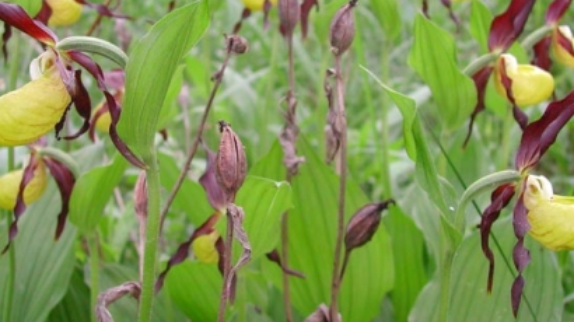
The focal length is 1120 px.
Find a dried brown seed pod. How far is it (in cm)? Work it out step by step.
Location: (230, 163)
Endpoints: (226, 122), (231, 202)
Span in the image = sqrt((231 - 226)^2 + (202 - 122)^2) = 80 px
Real span: about 2.7 cm
Distance = focal length * real span / span in the image = 1120 * 2.7 / 80 = 37.8 cm
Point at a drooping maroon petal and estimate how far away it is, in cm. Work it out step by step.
Location: (520, 252)
Endpoints: (514, 317), (522, 192)
Span in the image = sqrt((522 - 514)^2 + (317 - 192)^2) = 125 px
Real span: about 4.4 cm
Distance = focal length * real span / span in the image = 1120 * 4.4 / 125 = 39.4 cm
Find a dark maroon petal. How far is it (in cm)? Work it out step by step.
Location: (111, 105)
Endpoints: (81, 52), (142, 168)
Span in the image = sqrt((142 - 81)^2 + (168 - 52)^2) = 131 px
Real span: about 4.6 cm
Distance = focal length * real span / span in the image = 1120 * 4.6 / 131 = 39.3 cm
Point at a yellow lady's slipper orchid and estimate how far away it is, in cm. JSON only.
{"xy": [27, 108], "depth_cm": 38.2}
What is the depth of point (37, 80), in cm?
38.7
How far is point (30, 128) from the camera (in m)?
0.383
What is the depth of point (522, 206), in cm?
40.1
